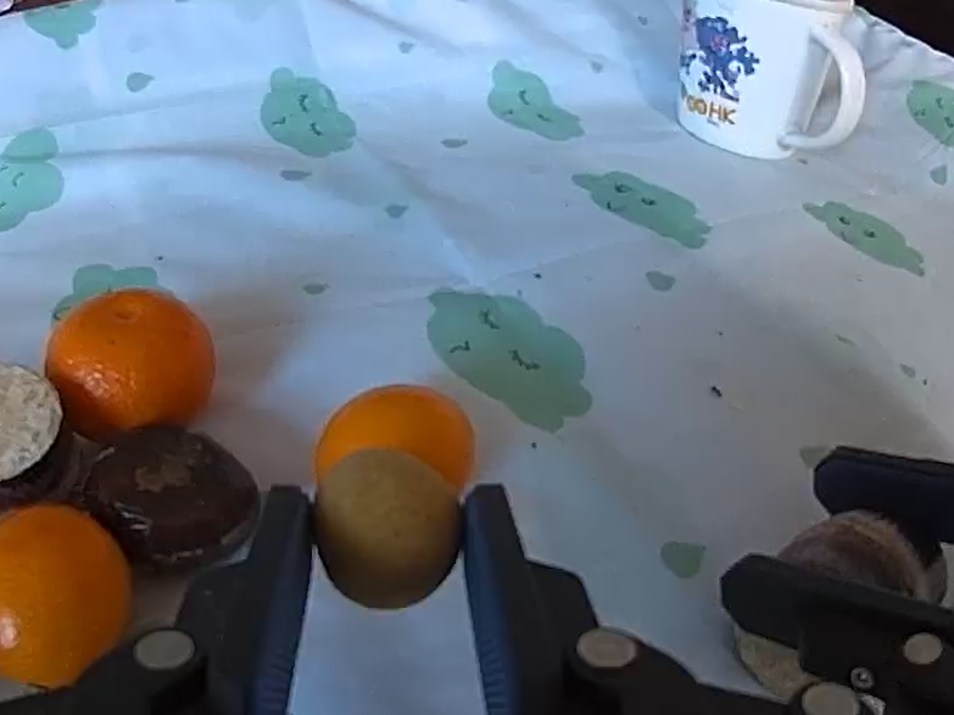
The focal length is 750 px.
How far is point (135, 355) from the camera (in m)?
0.181
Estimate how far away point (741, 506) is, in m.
0.180
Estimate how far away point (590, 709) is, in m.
0.071
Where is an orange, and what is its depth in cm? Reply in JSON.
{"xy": [44, 579], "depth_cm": 12.8}
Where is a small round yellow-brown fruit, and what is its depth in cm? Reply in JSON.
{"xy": [390, 518], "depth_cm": 11.1}
